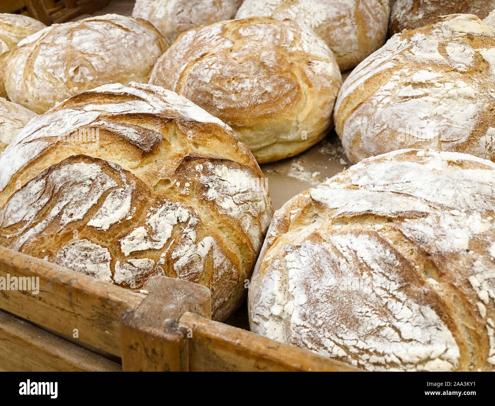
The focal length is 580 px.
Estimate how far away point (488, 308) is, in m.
0.454
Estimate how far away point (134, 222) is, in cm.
55.1
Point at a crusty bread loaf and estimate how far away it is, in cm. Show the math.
Pixel: (256, 81)
Edge pixels: (168, 48), (332, 109)
Size in pixels = sqrt((332 - 168)^2 + (109 - 48)^2) = 175 px
Real size ≈ 24.0 cm
Distance from the camera = focal length * real size / size in pixels = 580 * 24.0 / 175 = 79.5 cm
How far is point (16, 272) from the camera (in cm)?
48.4
